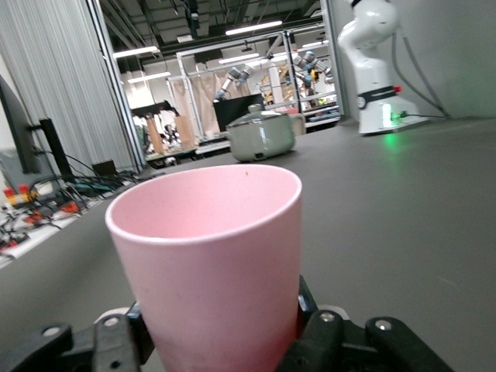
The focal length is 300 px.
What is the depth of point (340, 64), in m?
1.60
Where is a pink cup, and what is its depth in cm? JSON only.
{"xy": [207, 238], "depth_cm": 7.6}
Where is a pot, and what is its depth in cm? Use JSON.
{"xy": [262, 135], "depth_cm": 102.4}
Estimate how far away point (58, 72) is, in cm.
253.1
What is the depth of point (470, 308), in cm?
18.7
